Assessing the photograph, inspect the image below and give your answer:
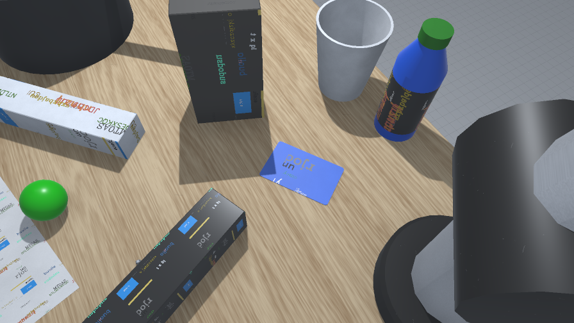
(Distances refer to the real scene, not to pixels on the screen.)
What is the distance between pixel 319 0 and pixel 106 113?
57.57 inches

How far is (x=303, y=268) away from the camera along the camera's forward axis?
0.39m

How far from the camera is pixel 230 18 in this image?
357 millimetres

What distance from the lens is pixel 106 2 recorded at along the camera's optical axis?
49.2 cm

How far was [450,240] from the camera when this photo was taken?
28.0cm

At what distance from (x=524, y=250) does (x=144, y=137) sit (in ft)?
1.34

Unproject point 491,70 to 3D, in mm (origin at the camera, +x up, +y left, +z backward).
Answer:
(357, -799, -1511)

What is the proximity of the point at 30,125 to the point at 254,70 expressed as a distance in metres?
0.28

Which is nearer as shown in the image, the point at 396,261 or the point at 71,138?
the point at 396,261

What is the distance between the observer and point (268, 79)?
1.723 ft

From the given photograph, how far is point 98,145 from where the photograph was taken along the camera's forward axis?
44.4 cm

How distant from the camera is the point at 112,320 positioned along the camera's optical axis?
0.33 m

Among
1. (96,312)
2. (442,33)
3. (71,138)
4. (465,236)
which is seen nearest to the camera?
(465,236)

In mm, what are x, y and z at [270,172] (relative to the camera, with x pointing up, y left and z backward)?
(-12, 19, -449)

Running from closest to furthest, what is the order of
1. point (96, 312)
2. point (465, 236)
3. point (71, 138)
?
point (465, 236), point (96, 312), point (71, 138)

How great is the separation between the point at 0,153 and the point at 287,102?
347 mm

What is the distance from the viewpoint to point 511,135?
0.745 ft

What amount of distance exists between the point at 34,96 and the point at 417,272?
0.46 m

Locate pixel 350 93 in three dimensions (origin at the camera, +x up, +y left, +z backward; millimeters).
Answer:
(86, -81, -494)

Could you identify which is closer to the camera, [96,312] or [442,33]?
[96,312]

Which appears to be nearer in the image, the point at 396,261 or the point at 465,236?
the point at 465,236

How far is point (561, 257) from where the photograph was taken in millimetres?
181

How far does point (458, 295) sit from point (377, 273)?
0.15 metres
